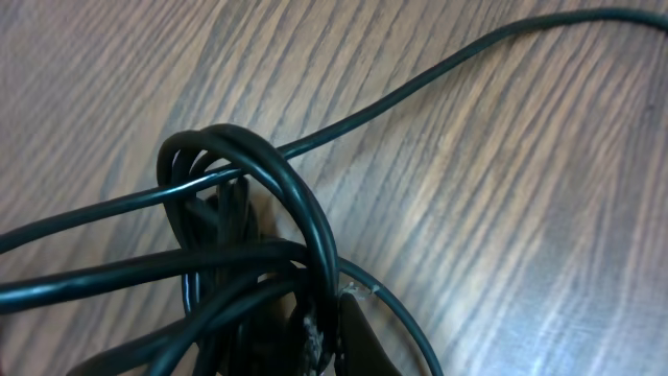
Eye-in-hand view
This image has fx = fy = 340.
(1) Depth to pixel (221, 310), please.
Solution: 0.088 m
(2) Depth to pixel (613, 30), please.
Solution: 0.160 m
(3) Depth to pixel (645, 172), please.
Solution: 0.147 m
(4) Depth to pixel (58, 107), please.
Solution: 0.148 m
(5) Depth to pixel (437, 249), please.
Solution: 0.138 m
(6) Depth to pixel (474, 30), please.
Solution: 0.159 m
